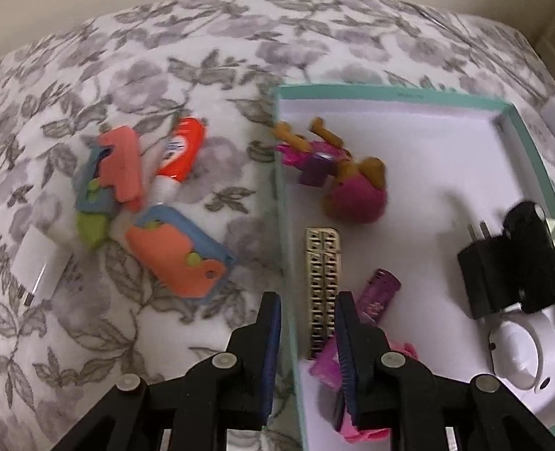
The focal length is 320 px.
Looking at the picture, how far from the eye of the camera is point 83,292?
19.4 cm

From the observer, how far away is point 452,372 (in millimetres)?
169

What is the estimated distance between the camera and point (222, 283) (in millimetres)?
199

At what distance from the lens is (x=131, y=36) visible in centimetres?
30.4

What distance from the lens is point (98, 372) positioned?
0.17m

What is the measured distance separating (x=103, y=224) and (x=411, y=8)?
0.44 meters

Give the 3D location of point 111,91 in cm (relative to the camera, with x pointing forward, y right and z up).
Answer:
(26.1, -16.7, 13.0)

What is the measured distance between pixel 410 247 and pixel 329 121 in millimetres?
118

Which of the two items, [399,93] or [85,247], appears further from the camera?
[399,93]

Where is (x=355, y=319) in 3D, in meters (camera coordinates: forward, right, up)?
(0.103, 0.027, -0.033)

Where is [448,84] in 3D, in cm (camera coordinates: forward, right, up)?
(27.0, 17.7, 14.9)

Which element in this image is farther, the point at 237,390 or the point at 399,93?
the point at 399,93

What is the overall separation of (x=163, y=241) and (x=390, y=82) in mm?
241

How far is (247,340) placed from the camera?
0.09 meters

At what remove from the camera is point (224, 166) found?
0.23 m

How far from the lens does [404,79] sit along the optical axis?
267mm

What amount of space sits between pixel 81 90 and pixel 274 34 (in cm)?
21.6

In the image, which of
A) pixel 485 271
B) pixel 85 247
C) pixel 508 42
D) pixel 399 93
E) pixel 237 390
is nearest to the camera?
pixel 237 390

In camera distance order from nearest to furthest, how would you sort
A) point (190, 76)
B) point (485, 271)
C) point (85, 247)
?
1. point (485, 271)
2. point (85, 247)
3. point (190, 76)

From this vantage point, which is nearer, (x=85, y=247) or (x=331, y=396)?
(x=331, y=396)

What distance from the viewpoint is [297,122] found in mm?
241

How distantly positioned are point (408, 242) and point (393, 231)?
13 millimetres

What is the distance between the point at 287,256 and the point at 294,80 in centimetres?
16.8
